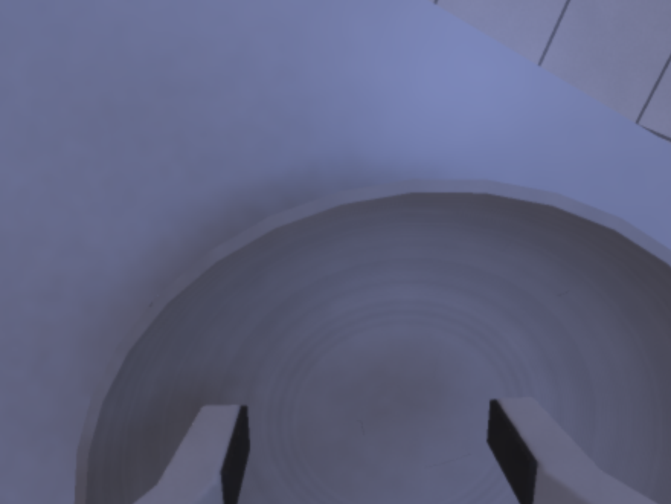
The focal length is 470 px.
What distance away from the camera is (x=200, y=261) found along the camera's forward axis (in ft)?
0.362

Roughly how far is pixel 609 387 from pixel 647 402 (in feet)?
0.037

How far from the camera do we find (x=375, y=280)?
15.7cm

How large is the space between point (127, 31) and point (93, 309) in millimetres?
94

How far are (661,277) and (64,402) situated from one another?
200mm

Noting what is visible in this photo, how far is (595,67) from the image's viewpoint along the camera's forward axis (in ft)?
0.500

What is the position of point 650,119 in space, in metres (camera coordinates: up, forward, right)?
(0.043, 0.156, 0.104)

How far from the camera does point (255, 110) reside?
153mm

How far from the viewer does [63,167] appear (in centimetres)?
15.7

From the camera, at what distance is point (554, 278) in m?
0.145

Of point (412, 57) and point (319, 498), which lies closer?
point (412, 57)

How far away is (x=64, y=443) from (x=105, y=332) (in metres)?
0.051

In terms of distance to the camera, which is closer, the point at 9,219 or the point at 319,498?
the point at 9,219

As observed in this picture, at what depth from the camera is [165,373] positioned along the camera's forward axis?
0.141 metres

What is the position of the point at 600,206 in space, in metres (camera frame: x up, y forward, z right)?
(0.015, 0.161, 0.090)

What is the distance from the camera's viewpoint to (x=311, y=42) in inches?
5.85
